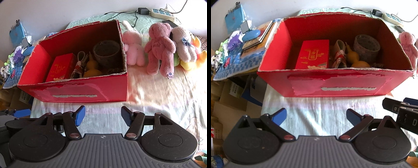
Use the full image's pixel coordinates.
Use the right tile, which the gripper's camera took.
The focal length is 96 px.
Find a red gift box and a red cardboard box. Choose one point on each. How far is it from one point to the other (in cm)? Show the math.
Red gift box: at (313, 55), depth ≈ 23.1 cm
Red cardboard box: at (334, 84), depth ≈ 17.0 cm
Gap across the image ≈ 8.2 cm
Depth gap = 23.1 − 17.0 = 6.1 cm
Total distance = √(gap across the image² + depth gap²) = √(8.2² + 6.1²) = 10.2 cm
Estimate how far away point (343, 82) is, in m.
0.162
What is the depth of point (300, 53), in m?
0.238
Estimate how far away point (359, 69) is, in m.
0.123
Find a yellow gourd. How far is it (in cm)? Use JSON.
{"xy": [354, 58], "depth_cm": 23.2}
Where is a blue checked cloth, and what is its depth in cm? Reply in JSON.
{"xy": [237, 62], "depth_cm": 34.7}
